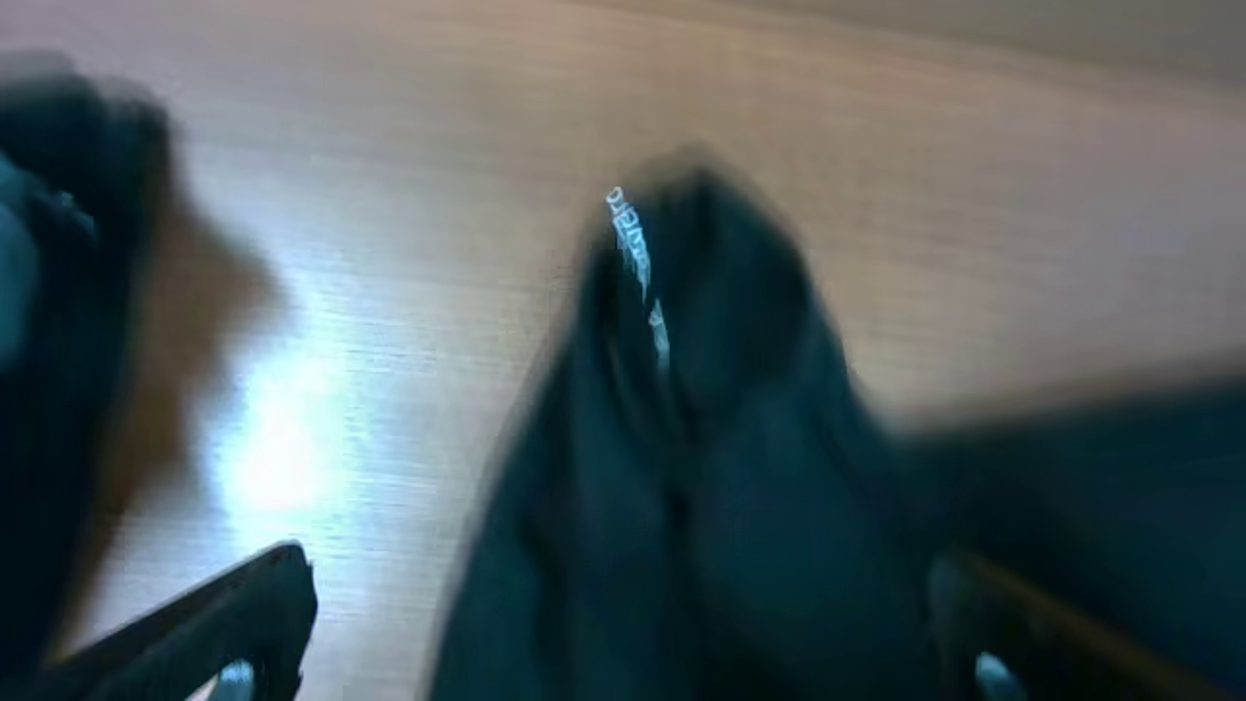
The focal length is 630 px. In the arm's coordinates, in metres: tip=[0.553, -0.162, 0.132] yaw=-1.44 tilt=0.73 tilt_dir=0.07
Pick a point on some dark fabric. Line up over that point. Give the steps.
Dark fabric: at (74, 139)
Where the gripper would land: (596, 549)
Offset right in the picture ≈ -0.200 m
Offset up in the picture ≈ 0.144 m
Picture right, in the arm's axes = (cos(yaw), sin(yaw)) = (cos(-1.44), sin(-1.44)) = (0.130, -0.991)
Picture up, in the arm's axes = (-sin(yaw), cos(yaw)) = (0.991, 0.130)
Move = offset right · picture right + offset up · picture up = -0.200 · (0.130, -0.991) + 0.144 · (0.991, 0.130) = (0.117, 0.217) m
Goal = tip + move = (0.553, -0.162) + (0.117, 0.217) = (0.670, 0.055) m
Length of the move = √(0.117² + 0.217²) = 0.247 m
Already lined up (within 0.02 m)? 0.247 ≥ 0.02, so no
